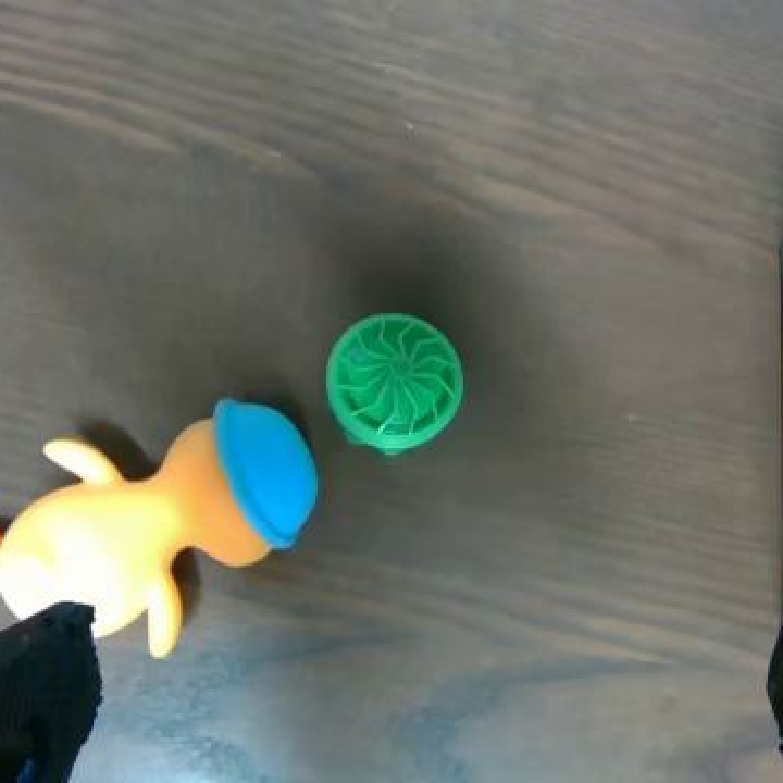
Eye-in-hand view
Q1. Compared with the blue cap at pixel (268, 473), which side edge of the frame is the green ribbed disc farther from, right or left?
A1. left

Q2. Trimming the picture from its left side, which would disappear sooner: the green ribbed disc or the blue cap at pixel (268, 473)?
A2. the blue cap

